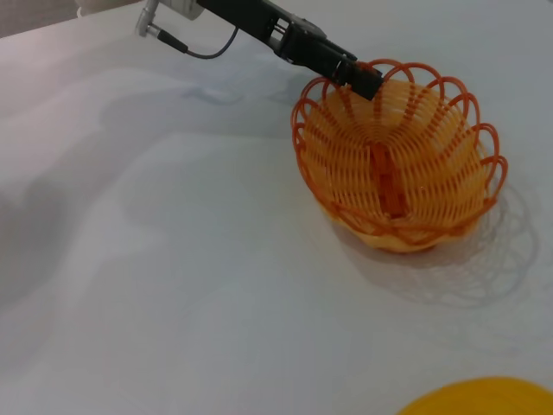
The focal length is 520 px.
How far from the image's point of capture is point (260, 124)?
17.38 inches

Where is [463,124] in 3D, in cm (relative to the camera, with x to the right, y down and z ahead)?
(12.4, -5.8, 36.0)

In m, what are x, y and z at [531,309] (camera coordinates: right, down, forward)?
(0.133, 0.054, 0.282)

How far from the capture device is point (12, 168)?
17.47 inches

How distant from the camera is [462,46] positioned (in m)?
0.49

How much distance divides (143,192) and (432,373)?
244 millimetres

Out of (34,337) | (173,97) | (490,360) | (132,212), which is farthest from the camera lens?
(173,97)

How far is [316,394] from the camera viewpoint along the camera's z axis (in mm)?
263

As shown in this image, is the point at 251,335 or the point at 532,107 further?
the point at 532,107

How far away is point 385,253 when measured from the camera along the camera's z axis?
322 millimetres

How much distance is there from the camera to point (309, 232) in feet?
1.13

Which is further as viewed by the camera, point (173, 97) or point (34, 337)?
point (173, 97)

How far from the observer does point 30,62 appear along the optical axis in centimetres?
59.0

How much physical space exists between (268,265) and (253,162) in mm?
107

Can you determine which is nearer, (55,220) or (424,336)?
(424,336)

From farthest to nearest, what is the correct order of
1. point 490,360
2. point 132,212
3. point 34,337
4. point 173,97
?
1. point 173,97
2. point 132,212
3. point 34,337
4. point 490,360

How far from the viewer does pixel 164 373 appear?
0.927 ft

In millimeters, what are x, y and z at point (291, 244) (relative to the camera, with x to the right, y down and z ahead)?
(6, 23, 338)

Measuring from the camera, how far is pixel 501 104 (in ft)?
1.37

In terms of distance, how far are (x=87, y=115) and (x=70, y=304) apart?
225mm

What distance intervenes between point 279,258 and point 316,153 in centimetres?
8.2

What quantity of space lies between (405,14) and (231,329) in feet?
1.33

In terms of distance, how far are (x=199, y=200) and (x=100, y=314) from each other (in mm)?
107
